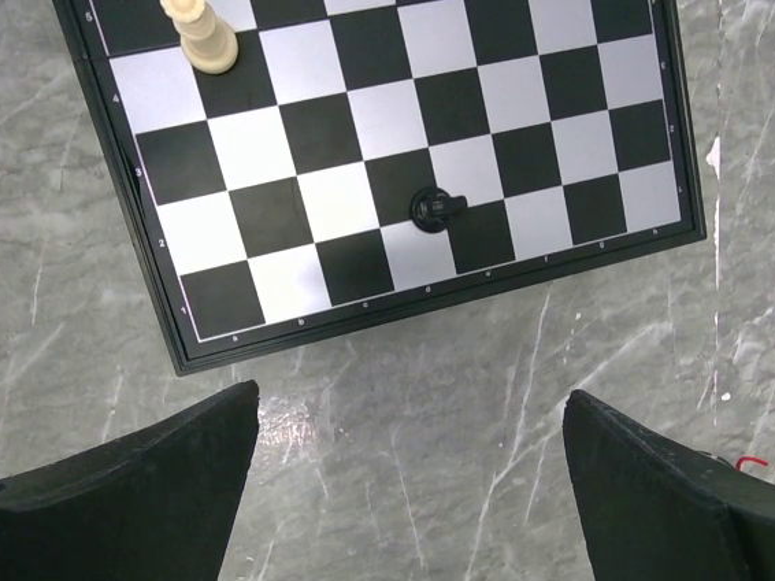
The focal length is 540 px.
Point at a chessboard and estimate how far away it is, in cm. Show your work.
Pixel: (270, 177)
Edge pixels: (116, 188), (680, 43)
Span in the image = √((680 − 116)² + (188 − 43)²) = 582 px
True span ≈ 31.6 cm
Depth = focal length × true span / span in the image = 540 × 31.6 / 582 = 29.3 cm
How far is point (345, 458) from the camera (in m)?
0.325
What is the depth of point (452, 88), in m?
0.284
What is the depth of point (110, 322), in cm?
28.9
